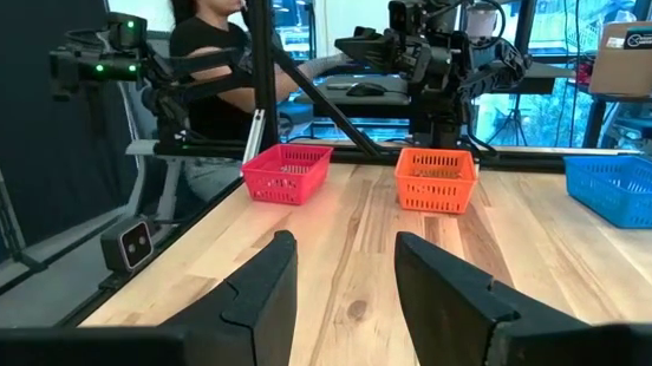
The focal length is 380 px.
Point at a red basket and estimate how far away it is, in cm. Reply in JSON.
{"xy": [291, 181], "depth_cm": 57.7}
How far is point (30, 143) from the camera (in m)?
2.018
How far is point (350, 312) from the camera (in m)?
0.361
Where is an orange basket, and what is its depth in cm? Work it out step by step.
Pixel: (424, 188)
Edge pixels: (395, 178), (474, 182)
Size in pixels = sqrt((474 - 395)^2 + (182 - 178)^2) = 79 px
Physical size: about 10.7 cm
Distance from the camera = focal length * physical size / size in pixels = 380 * 10.7 / 79 = 51.5 cm
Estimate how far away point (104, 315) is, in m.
0.365
